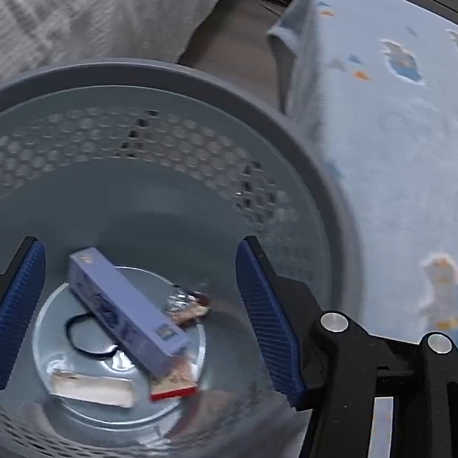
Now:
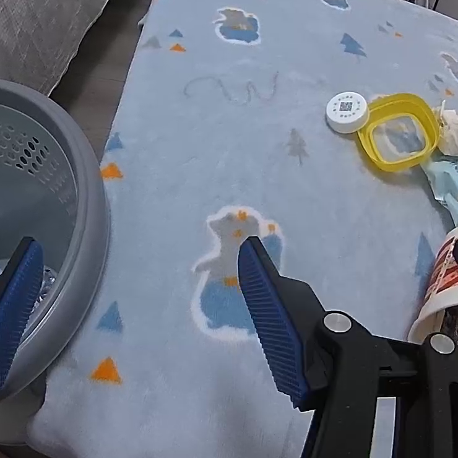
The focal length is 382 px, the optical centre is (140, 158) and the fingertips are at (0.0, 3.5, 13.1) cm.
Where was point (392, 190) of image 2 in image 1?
out of view
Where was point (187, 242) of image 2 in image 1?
[409, 283]
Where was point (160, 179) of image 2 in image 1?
[380, 215]
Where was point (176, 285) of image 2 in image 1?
[406, 327]
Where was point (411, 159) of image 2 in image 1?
out of view
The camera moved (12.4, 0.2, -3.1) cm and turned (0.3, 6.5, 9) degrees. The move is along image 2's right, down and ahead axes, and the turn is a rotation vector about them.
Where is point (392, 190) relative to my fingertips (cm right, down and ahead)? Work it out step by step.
Match in image 1: out of view, so can't triangulate
Depth by eye ≈ 25.5 cm
Right of the camera ≈ 20.0 cm
Down from the camera ≈ 2.5 cm
From the fingertips = (right, down, depth) - fingertips = (20.0, 2.5, 25.5) - (0.0, 3.5, 13.1) = (20.0, -1.0, 12.4) cm
Would the fingertips close on that exact spot? no
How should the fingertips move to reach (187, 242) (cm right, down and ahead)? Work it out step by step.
Match in image 1: (409, 283)
Lens distortion: too large to triangulate
Depth by eye ≈ 22.8 cm
Right of the camera = (x - centre x) * depth / focal length = (187 - 140) * 22.8 / 382 = 2.8 cm
Down from the camera = (y - centre y) * depth / focal length = (242 - 158) * 22.8 / 382 = 5.0 cm
From the fingertips = (right, down, depth) - fingertips = (2.8, 5.0, 22.8) - (0.0, 3.5, 13.1) = (2.8, 1.5, 9.7) cm
Would the fingertips close on that exact spot? no
